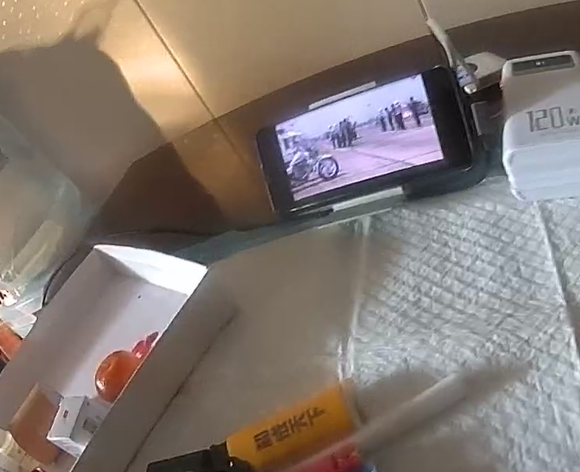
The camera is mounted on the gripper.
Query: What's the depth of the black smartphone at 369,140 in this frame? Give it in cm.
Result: 33.1 cm.
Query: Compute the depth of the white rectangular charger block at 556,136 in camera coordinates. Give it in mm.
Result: 247 mm.
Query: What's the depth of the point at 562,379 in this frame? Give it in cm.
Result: 18.2 cm.
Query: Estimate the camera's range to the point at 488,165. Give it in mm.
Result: 297 mm.
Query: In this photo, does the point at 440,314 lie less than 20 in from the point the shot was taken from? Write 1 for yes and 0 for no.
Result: 1
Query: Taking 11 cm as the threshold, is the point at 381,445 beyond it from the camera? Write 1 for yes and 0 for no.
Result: 1
